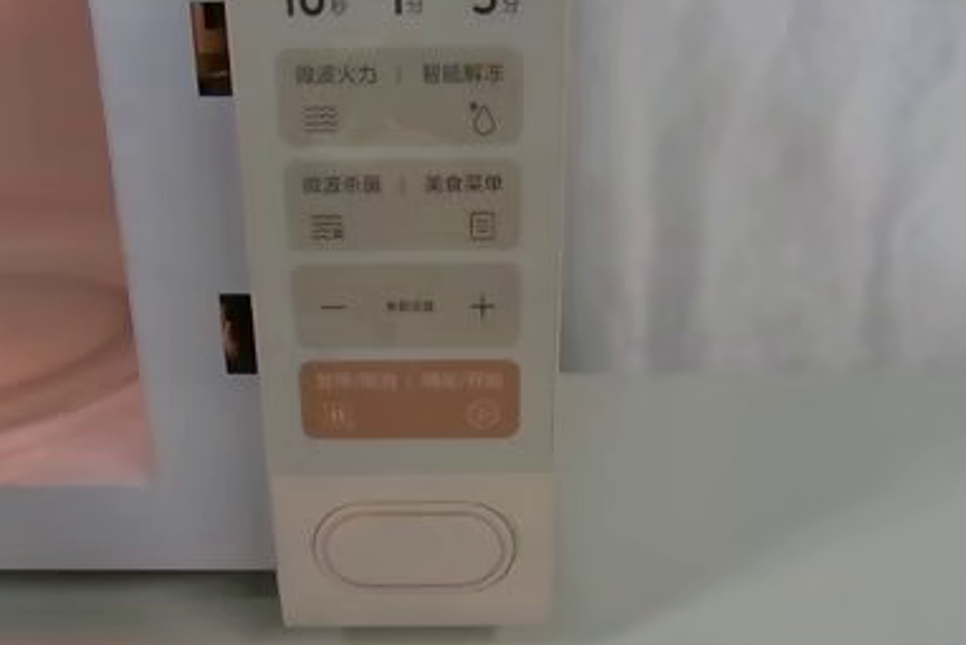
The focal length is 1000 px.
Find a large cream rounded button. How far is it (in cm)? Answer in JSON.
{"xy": [408, 547], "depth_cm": 28.6}
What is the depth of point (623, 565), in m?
0.351
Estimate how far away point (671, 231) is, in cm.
55.7
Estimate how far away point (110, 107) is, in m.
0.240
